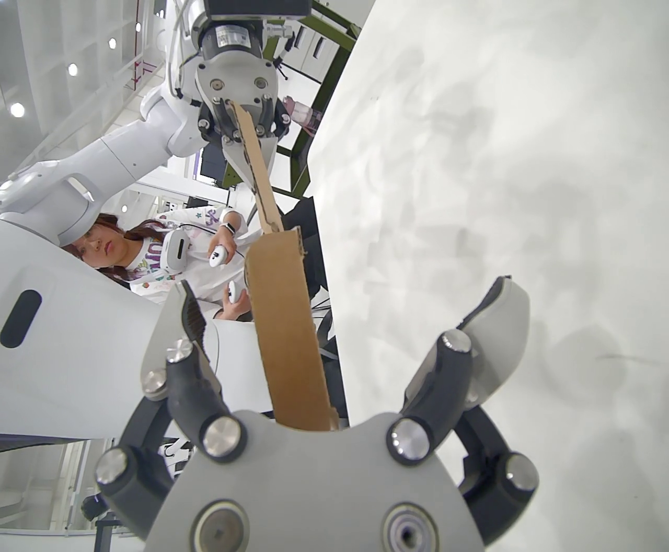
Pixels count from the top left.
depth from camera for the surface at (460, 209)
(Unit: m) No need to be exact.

Approx. 0.24 m.

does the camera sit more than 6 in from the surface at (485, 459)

No.

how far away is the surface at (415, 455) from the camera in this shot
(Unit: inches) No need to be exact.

Approx. 2 in.

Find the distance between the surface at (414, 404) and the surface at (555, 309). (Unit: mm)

Approx. 153 mm.

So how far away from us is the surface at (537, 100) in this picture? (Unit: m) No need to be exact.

Approx. 0.18 m.

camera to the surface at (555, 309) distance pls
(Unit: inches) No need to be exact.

Approx. 6 in.

